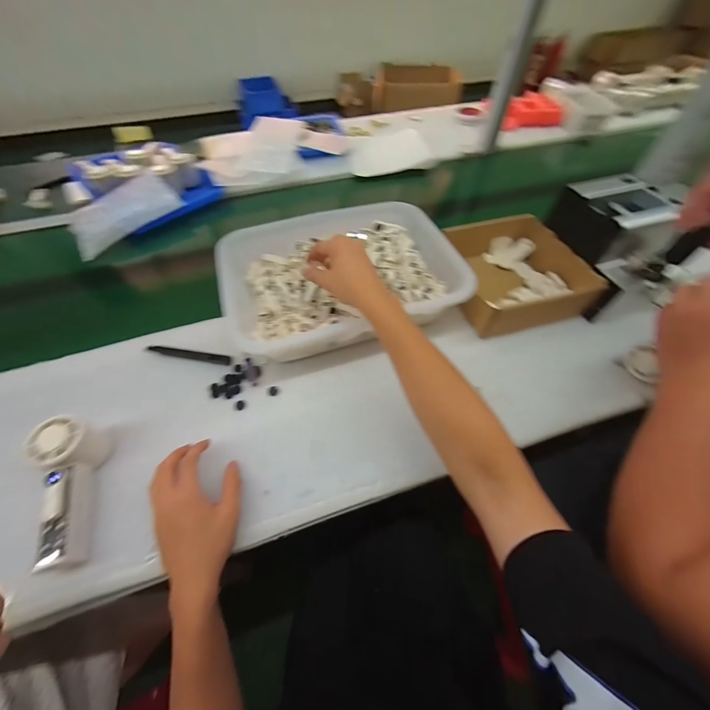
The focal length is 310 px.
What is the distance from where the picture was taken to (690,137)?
1.552 feet

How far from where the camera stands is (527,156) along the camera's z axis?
3.155 ft

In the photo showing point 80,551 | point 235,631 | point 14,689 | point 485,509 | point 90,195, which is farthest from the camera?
point 235,631

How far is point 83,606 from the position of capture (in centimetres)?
30.3

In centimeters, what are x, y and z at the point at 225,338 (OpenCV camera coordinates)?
(-19.7, -2.5, 46.4)

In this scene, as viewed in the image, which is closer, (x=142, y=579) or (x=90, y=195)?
(x=142, y=579)

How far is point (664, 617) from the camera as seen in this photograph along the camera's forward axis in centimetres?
22.6

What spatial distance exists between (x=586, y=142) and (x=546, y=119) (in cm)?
14.0

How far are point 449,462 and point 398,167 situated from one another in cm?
77.5

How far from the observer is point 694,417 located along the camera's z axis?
0.295m

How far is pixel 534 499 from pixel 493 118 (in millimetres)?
926

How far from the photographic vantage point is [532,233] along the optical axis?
22.08 inches

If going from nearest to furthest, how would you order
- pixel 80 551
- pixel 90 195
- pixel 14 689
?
pixel 80 551 → pixel 14 689 → pixel 90 195

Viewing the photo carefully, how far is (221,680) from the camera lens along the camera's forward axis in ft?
0.920

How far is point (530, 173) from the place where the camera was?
1015mm

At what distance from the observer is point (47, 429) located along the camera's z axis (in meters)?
0.346

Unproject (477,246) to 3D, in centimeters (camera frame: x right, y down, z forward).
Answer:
(23.7, -21.0, 59.2)

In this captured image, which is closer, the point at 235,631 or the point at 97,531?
the point at 97,531

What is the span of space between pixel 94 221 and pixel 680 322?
95.6 cm

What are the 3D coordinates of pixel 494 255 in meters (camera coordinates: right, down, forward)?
(0.274, -0.196, 0.601)

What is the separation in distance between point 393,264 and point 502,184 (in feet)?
2.521

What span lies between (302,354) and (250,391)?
9.0 cm

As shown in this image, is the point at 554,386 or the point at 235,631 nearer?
the point at 554,386
